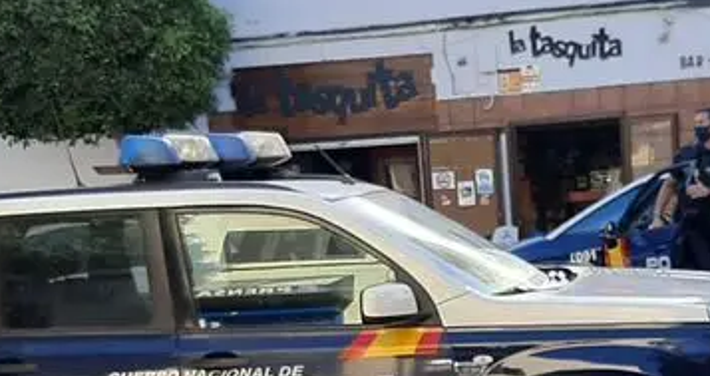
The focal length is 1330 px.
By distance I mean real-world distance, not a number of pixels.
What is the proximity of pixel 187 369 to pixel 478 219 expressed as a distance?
13.1 metres

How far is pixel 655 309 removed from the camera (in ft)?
17.4

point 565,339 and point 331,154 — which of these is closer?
point 565,339

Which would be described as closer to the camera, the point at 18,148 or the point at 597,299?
the point at 597,299

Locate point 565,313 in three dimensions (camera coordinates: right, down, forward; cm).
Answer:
(85, 50, 531)

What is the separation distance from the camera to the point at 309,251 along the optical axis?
5544 millimetres

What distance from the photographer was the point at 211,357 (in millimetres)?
5464

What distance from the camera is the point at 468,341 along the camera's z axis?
529 cm

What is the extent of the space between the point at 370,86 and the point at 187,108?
255cm

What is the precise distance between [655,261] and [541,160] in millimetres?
7357

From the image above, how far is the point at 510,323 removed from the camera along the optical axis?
209 inches

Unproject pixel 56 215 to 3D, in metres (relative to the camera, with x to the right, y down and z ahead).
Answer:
(-1.27, 0.12, 5.76)

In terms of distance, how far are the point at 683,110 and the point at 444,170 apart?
10.8 feet

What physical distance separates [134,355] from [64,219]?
2.24ft

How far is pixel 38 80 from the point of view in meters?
17.0

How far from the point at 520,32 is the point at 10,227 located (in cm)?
1293

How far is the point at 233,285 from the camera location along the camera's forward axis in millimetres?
5570

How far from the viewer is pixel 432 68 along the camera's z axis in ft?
59.9

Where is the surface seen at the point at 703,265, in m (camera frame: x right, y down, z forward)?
(2.82, 0.63, 10.70)

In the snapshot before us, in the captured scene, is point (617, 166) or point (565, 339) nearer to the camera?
point (565, 339)

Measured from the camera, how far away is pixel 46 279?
5745 millimetres
